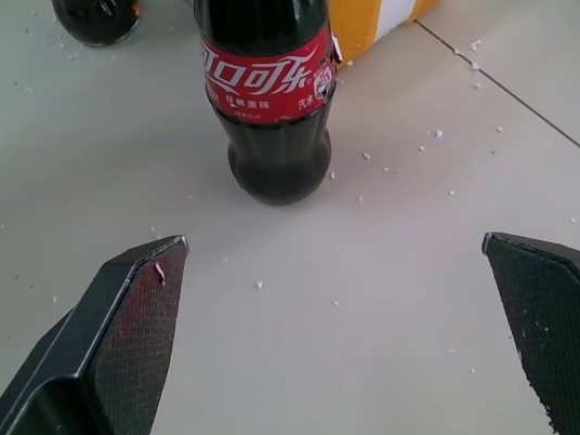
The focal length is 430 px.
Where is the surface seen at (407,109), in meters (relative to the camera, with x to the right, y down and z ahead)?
(0.079, -0.073, 0.292)

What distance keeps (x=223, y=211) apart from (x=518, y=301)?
0.625ft

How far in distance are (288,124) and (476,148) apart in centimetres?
15.5

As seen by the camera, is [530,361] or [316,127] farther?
[316,127]

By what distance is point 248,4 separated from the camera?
0.141 m

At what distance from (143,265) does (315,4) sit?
0.117 meters

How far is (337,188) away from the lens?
0.870 feet

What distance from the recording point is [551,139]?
285 millimetres

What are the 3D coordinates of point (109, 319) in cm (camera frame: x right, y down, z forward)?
(-2.8, 1.6, 6.4)

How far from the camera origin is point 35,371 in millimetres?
56

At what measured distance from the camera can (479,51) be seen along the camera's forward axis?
1.040ft

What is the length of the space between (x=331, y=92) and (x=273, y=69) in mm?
40

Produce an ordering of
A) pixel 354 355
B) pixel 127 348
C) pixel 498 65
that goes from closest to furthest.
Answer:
pixel 127 348, pixel 354 355, pixel 498 65

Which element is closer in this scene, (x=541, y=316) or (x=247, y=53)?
(x=541, y=316)

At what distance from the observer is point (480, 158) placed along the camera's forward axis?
0.277 m

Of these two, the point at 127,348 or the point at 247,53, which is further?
the point at 247,53

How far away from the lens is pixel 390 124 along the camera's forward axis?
0.287 metres

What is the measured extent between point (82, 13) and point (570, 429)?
327 millimetres

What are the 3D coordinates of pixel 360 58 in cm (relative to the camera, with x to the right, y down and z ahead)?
(5.0, -11.4, 30.9)

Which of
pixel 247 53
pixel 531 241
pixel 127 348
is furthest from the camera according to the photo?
pixel 247 53

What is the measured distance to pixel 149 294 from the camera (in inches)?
3.02

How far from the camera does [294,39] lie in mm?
152

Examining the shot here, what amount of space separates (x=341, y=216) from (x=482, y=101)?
0.442ft
